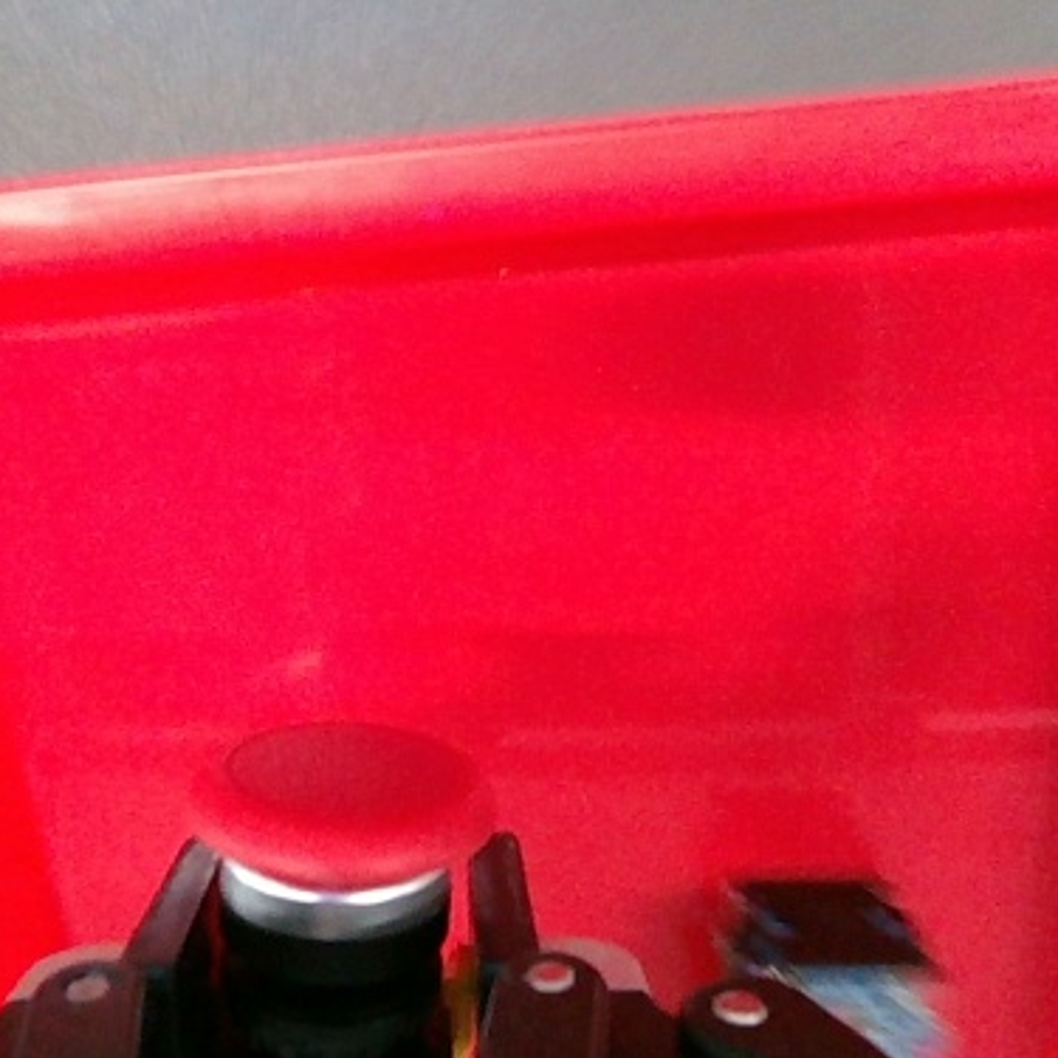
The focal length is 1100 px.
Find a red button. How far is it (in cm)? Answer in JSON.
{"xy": [354, 805], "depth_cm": 13.9}
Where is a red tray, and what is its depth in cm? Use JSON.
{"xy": [639, 466], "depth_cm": 19.5}
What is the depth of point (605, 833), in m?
0.223
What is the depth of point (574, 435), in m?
0.193
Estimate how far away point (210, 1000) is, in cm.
14.2
